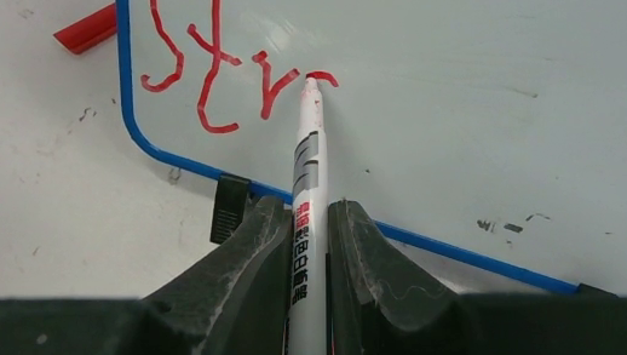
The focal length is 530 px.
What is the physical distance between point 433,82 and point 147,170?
151mm

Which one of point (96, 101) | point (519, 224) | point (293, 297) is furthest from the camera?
point (96, 101)

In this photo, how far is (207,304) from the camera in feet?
0.247

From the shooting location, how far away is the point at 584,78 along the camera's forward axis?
159mm

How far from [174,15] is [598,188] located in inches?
6.47

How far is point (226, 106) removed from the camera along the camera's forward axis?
210 mm

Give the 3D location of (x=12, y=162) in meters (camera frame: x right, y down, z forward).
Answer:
(-0.154, -0.008, 0.269)

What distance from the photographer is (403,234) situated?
0.687 ft

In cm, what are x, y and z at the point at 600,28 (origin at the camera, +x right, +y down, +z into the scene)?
(8.5, -4.4, 15.0)

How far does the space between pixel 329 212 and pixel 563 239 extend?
0.325 ft

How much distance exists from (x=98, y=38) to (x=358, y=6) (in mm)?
178

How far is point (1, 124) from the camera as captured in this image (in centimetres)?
27.8

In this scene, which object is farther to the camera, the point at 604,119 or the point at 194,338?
the point at 604,119

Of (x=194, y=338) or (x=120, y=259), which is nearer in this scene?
(x=194, y=338)

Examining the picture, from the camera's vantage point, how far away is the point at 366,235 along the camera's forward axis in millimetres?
109

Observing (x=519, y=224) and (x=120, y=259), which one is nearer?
(x=519, y=224)

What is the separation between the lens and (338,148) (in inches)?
7.93

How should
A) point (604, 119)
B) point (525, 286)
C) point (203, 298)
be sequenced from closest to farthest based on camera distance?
point (203, 298), point (604, 119), point (525, 286)

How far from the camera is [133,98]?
0.741 ft

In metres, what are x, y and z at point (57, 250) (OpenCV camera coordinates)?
(-0.120, 0.034, 0.250)

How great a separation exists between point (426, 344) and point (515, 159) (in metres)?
0.153

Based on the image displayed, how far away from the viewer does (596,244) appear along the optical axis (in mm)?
183

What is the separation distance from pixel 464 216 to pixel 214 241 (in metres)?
0.102
